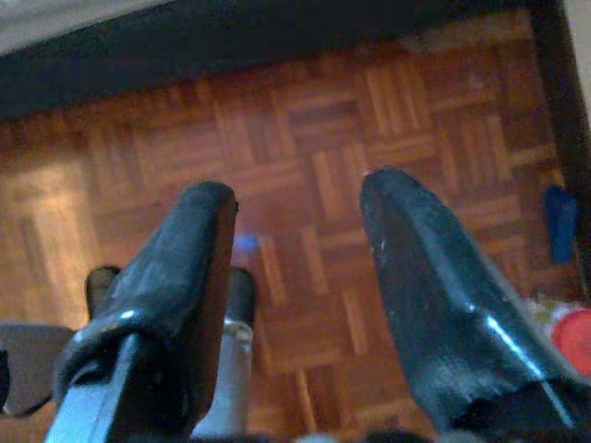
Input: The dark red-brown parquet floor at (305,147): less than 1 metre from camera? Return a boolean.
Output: true
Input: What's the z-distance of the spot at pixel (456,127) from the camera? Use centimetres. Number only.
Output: 66.0
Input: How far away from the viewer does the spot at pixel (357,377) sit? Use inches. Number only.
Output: 27.0
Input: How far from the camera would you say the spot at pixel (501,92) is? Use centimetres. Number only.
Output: 65.5
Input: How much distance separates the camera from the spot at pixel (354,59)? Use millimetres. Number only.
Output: 646
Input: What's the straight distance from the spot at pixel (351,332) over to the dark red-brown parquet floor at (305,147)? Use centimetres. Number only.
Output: 34.9
